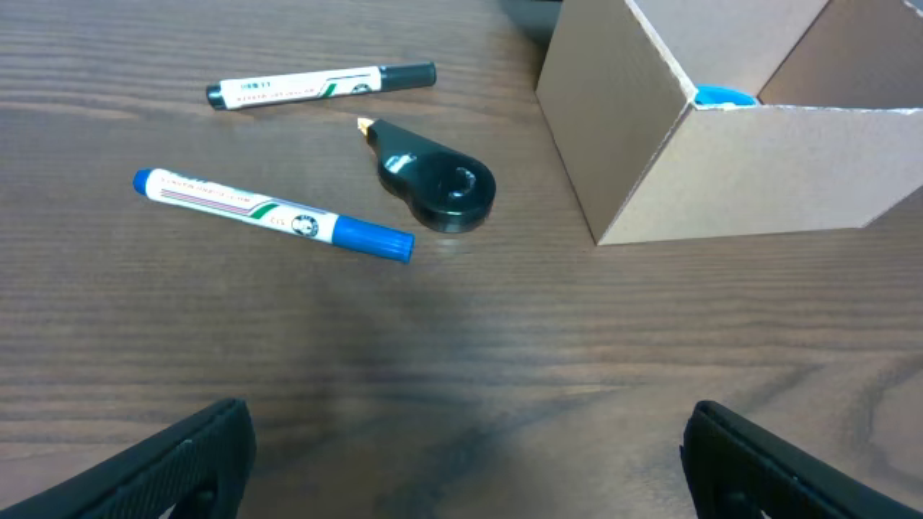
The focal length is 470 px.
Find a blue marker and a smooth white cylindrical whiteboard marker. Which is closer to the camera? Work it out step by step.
Blue marker: at (193, 193), depth ≈ 22.5 cm
Smooth white cylindrical whiteboard marker: at (235, 94), depth ≈ 26.8 cm
Depths: 22.5 < 26.8
Closer to the camera: blue marker
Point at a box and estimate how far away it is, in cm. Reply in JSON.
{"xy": [687, 170], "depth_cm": 20.9}
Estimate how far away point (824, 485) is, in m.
0.061
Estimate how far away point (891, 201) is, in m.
0.277
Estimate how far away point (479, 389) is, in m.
0.208
